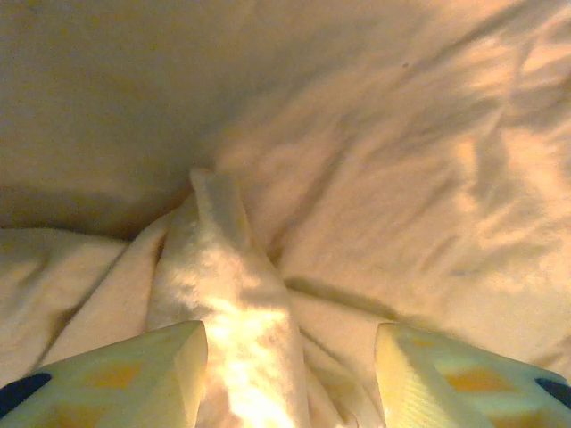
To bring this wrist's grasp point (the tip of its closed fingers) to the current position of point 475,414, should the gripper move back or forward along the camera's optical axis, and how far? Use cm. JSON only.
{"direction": "back", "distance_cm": 3.9}

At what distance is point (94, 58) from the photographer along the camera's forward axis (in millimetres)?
120

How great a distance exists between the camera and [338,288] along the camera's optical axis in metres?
0.18

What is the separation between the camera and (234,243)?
0.12 m

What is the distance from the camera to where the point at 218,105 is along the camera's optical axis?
0.14m

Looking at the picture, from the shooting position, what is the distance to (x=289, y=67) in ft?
0.45

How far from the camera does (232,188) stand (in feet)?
0.42

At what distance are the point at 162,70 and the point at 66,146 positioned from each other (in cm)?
4.5

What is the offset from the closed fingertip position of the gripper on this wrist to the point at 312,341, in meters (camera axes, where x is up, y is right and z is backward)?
(-0.035, 0.013, -0.093)

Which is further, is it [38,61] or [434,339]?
[38,61]

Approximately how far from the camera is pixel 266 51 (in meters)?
0.13

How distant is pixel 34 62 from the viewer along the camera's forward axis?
0.12m

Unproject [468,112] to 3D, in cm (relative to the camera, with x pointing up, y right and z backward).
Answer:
(4.9, 8.9, -16.7)

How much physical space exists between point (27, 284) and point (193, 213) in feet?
0.21

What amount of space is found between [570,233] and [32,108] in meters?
0.29

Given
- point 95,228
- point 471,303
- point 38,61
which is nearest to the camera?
point 38,61

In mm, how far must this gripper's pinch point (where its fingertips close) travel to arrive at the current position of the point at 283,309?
37

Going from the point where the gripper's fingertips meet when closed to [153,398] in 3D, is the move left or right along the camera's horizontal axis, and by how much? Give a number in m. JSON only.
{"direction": "left", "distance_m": 0.025}

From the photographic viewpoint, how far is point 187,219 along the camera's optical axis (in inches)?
4.84

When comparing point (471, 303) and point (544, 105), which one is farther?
point (471, 303)

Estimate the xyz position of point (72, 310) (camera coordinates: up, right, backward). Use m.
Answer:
(-0.036, -0.079, -0.127)

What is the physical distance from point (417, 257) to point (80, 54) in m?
0.18

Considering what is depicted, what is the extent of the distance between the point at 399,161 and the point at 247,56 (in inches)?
3.30

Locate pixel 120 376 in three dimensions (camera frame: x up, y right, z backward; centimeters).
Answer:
(-3.1, -3.2, -6.6)

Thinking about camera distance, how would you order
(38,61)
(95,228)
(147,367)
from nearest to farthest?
(147,367) → (38,61) → (95,228)

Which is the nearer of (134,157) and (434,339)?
(434,339)

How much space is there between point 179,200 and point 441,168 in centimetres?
12.6
